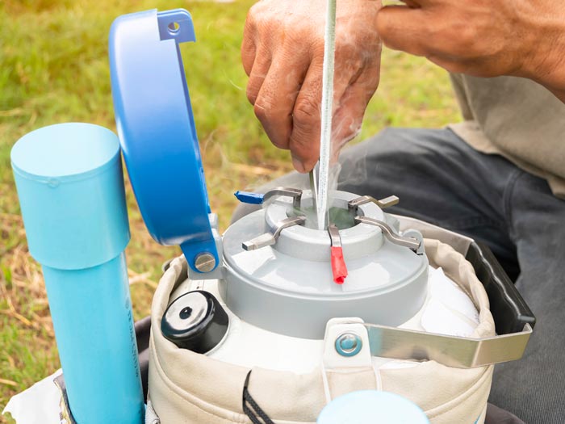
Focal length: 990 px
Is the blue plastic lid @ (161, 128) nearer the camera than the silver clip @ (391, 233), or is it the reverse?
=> The blue plastic lid, by the look of it.
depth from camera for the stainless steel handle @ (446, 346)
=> That's 64.7 centimetres.
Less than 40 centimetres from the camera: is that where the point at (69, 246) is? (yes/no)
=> No.
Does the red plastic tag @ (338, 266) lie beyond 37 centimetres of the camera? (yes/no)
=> Yes.
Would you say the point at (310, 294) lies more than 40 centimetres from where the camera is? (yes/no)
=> Yes.
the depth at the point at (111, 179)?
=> I'd estimate 62.2 centimetres.
